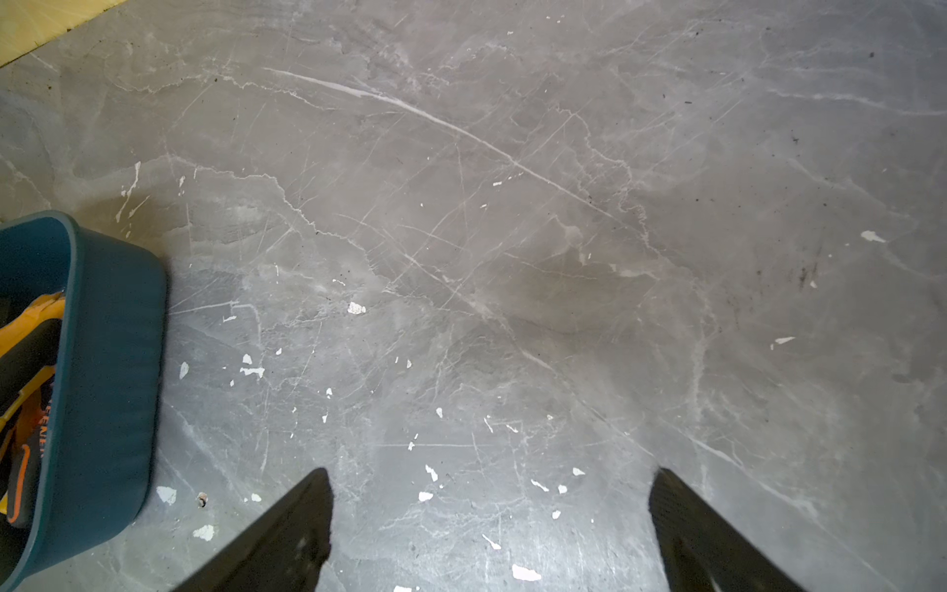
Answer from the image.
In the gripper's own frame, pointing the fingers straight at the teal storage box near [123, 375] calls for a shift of 27.6 cm left and 7.4 cm down.
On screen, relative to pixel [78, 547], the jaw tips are higher.
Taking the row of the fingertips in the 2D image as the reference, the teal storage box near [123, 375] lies above it.
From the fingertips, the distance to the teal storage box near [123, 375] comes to 31.8 cm.
